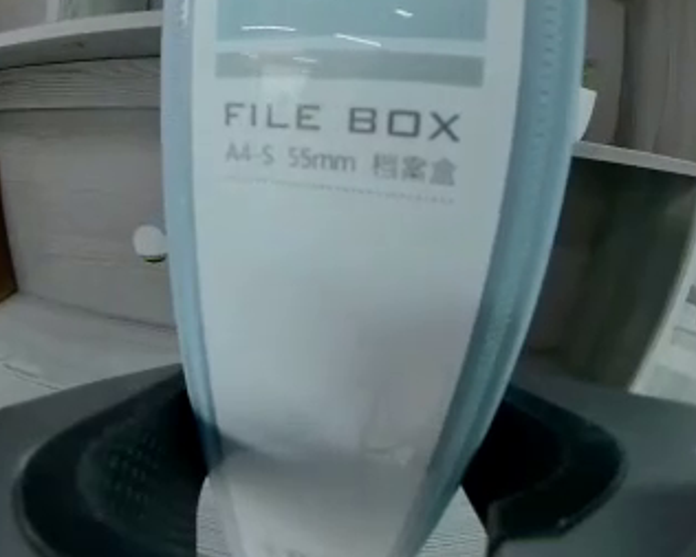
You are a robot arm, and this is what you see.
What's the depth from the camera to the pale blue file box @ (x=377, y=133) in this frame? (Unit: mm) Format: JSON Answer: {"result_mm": 40}
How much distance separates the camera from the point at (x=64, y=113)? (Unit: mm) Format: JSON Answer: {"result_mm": 268}
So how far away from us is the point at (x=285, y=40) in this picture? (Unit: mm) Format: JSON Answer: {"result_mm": 37}
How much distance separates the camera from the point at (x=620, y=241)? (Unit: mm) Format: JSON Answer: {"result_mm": 335}
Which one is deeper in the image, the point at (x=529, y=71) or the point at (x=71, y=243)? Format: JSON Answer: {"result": "point at (x=71, y=243)"}
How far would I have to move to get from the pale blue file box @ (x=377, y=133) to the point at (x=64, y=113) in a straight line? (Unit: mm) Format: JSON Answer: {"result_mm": 426}
